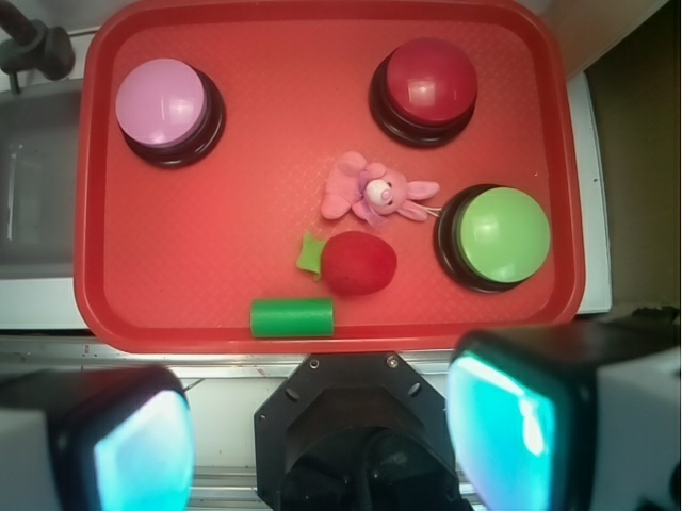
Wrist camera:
Camera distance of point <454, 291>? I need it in cm.
Roughly 28.2 cm.
What distance separates point <485, 183> from the camera? I need it in cm.
Point <485, 183> sits about 29.0 cm away.
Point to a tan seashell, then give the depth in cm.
This image doesn't seem to have a tan seashell in it.
Locate the tray and estimate the distance from the camera (cm).
<213, 235>, 28.2 cm
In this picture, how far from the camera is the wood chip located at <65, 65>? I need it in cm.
I can't see the wood chip here.
